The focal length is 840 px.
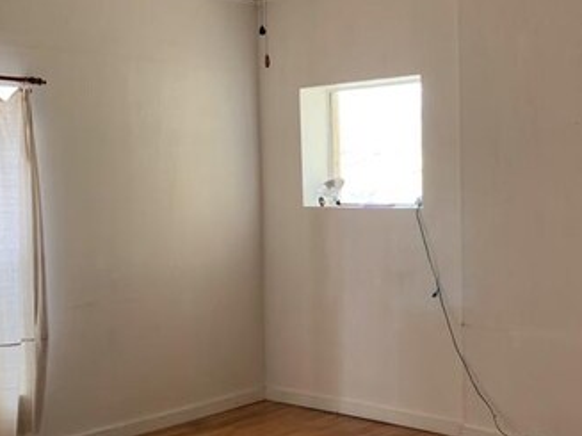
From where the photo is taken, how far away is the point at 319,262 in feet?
18.6

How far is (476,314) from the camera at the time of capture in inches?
186

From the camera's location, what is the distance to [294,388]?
587 centimetres

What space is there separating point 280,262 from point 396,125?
4.23 ft

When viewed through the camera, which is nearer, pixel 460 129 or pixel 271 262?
pixel 460 129

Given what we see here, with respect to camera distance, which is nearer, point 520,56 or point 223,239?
point 520,56

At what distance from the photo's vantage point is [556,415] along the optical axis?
435 cm

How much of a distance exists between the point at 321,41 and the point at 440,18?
98cm

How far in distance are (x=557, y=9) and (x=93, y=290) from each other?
311 centimetres

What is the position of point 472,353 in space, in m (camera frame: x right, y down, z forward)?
(1.05, 0.78, 4.76)

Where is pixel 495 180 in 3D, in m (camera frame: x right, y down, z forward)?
(1.14, -0.21, 4.59)

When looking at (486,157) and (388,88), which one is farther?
(388,88)

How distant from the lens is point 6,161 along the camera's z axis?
4.71m

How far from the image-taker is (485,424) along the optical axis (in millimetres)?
4692

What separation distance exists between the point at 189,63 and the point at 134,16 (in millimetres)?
473

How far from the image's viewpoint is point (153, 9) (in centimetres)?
541

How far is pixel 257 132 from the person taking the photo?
601 centimetres

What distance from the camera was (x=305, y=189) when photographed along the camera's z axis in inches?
227

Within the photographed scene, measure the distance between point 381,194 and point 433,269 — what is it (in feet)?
2.51

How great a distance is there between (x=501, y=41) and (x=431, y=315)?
167 cm

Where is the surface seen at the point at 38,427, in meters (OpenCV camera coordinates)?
(-1.40, 1.18, 4.92)
